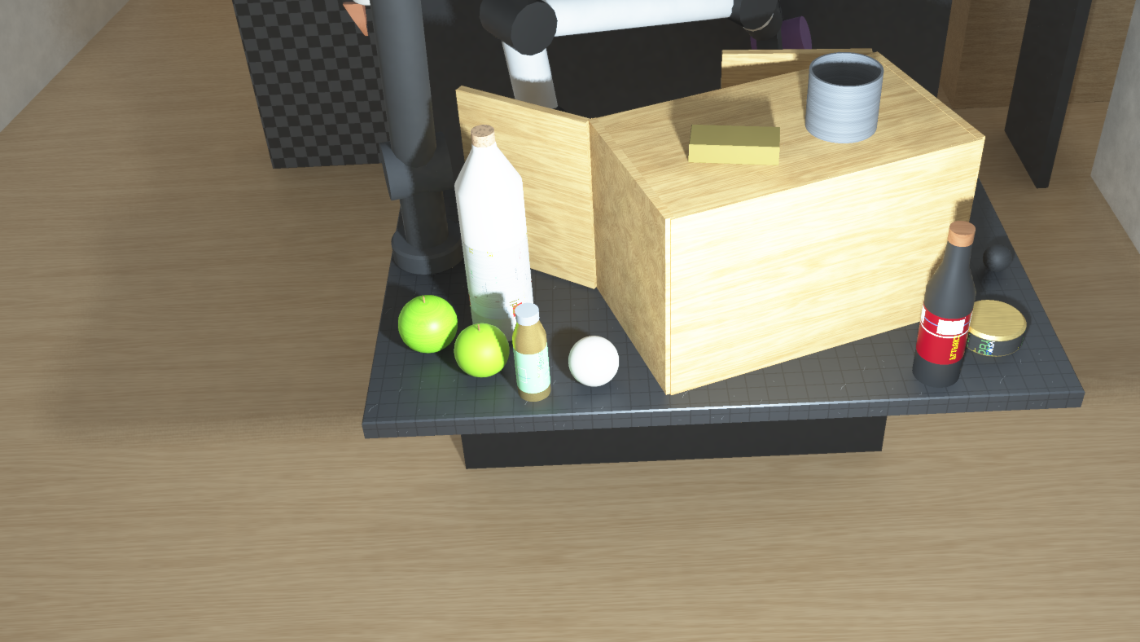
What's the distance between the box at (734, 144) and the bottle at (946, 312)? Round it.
0.3 m.

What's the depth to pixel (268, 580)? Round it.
2.6 m.

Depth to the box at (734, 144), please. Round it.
1.5 m.

